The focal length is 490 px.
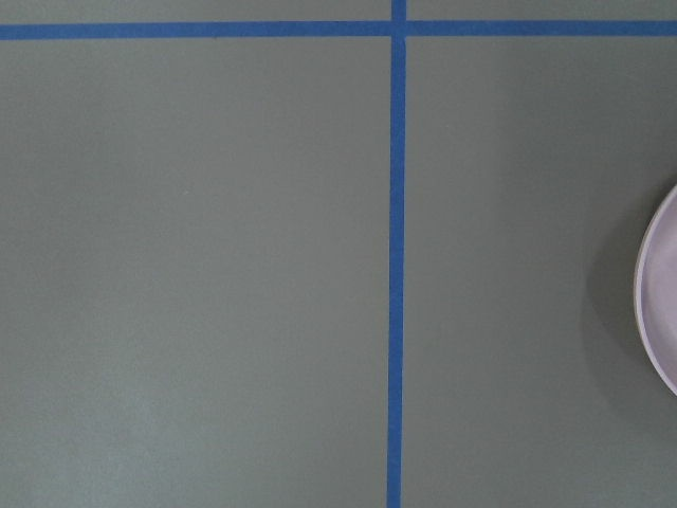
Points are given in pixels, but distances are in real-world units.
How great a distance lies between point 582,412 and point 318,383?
19.1 centimetres

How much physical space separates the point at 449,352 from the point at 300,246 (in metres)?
0.130

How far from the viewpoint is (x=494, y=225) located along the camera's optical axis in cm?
33.7

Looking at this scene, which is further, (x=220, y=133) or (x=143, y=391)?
(x=143, y=391)

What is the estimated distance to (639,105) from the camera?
0.325 meters

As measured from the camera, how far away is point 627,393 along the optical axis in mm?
351

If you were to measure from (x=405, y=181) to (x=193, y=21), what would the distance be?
17.7 centimetres

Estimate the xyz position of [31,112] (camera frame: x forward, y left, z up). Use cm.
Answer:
(33.4, 21.0, 9.8)

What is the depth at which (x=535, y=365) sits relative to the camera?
1.148 ft

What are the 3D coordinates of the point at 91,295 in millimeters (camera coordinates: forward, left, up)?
(350, 176, -28)

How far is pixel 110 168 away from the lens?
1.109 feet

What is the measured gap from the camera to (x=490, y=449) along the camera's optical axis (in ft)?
1.177

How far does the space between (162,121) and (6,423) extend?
254 mm

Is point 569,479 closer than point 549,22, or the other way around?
point 549,22

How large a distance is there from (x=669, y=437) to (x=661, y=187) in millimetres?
181

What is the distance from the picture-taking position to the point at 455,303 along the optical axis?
13.59 inches

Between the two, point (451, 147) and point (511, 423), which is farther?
point (511, 423)

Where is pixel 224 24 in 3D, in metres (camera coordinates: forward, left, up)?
(0.325, 0.075, 0.153)

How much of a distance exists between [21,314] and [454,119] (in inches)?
13.20

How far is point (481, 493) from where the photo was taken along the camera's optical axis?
36.4 centimetres

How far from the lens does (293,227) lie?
1.117 ft
